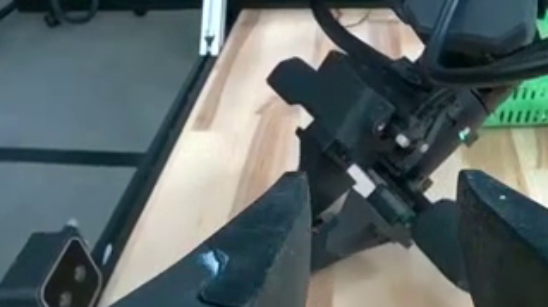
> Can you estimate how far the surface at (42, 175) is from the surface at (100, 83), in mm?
Straight-line distance, the surface at (100, 83) to the surface at (42, 175): 507 millimeters.
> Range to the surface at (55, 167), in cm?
Along the camera's viewing axis, the surface at (55, 167) is 178 centimeters out.
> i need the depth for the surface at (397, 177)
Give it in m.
The z-distance from the camera to the surface at (397, 177) is 0.31 meters.
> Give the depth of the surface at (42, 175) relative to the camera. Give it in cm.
From where the picture was taken, the surface at (42, 175) is about 175 centimeters away.
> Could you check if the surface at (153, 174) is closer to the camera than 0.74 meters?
Yes
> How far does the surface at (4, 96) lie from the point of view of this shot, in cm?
The camera is separated from the surface at (4, 96) by 213 centimeters.
